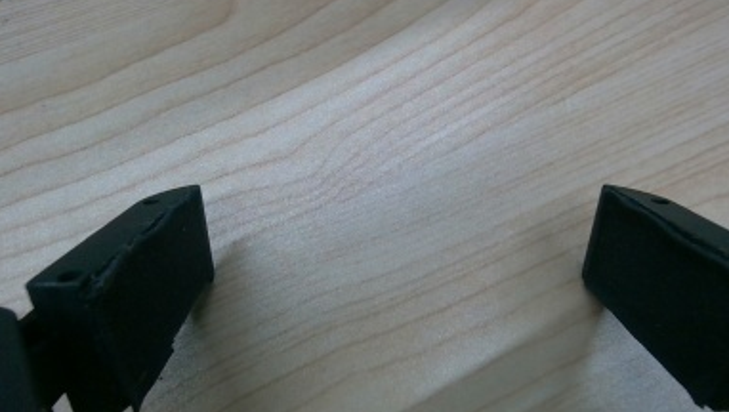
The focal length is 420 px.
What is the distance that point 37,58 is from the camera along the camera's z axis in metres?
0.130

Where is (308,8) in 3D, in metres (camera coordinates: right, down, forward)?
(-0.019, -0.065, 0.138)

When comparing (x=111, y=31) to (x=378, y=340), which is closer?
(x=378, y=340)

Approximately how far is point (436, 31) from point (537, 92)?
0.038 m

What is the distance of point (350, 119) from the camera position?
0.121m

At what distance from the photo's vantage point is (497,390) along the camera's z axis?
0.093m

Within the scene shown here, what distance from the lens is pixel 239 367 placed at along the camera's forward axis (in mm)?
95

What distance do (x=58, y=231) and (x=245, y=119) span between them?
57 mm

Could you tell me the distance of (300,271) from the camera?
103 mm

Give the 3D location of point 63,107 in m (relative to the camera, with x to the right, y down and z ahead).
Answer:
(-0.088, -0.029, 0.122)

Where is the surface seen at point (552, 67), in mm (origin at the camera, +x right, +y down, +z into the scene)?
(59, -43, 129)

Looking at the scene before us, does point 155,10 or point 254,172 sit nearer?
point 254,172

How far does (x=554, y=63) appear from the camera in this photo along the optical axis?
13.0cm

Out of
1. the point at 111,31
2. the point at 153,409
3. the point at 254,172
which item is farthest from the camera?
the point at 111,31

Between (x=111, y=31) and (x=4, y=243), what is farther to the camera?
(x=111, y=31)

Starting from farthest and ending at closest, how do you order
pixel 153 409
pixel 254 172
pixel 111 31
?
pixel 111 31
pixel 254 172
pixel 153 409

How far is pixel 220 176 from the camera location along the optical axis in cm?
11.4

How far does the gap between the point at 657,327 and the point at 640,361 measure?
1.27 inches

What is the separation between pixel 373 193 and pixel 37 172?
3.62 inches

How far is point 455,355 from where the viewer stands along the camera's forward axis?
9.6cm

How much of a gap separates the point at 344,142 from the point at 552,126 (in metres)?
0.061

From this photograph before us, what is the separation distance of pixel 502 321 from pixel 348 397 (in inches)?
1.60

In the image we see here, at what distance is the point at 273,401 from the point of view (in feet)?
0.302
